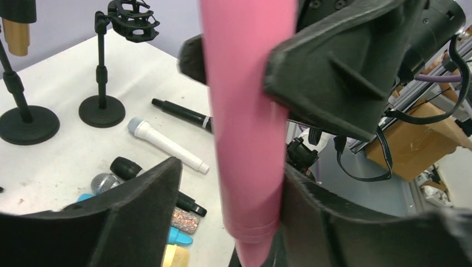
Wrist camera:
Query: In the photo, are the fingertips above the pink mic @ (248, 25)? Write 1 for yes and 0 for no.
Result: 0
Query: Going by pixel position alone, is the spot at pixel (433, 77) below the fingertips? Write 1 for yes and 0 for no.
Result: 0
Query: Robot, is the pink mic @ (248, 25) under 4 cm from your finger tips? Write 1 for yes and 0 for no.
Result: 0
